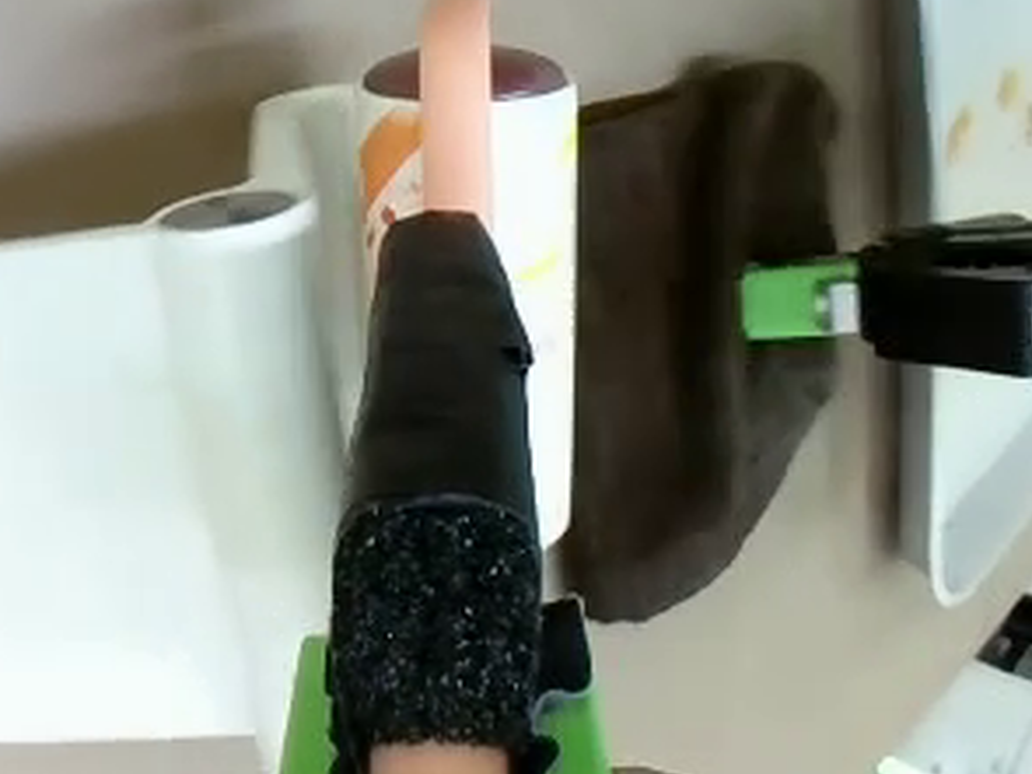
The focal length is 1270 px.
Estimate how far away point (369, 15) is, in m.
0.306
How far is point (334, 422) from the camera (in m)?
0.199
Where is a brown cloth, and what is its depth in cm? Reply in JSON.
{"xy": [708, 166], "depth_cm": 39.1}
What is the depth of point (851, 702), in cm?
56.8
